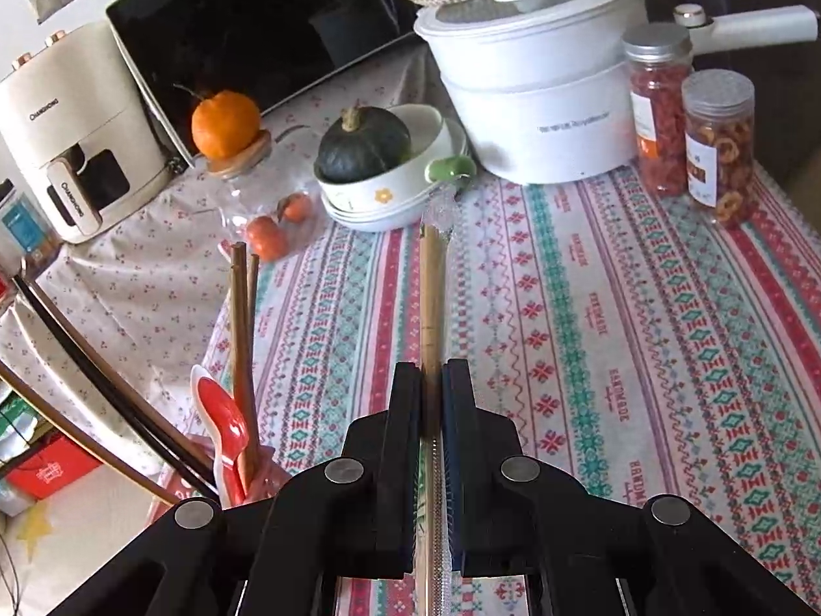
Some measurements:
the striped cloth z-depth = 30.2 cm.
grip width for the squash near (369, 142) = 9.7 cm.
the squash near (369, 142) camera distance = 47.4 cm.
